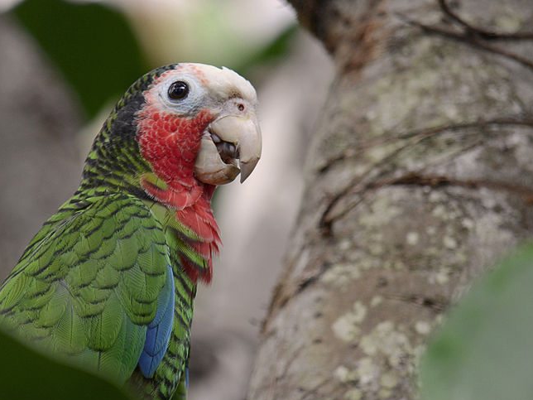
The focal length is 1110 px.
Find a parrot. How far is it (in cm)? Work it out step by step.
Pixel: (137, 235)
Edges: (88, 364), (207, 66)
Span in the image = sqrt((207 - 88)^2 + (364 - 66)^2) = 321 px
Real span ≈ 13.5 cm
Distance from the camera = focal length * real span / span in the image = 1110 * 13.5 / 321 = 46.7 cm
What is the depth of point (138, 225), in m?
0.456
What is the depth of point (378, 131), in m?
0.467
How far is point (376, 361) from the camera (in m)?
0.403
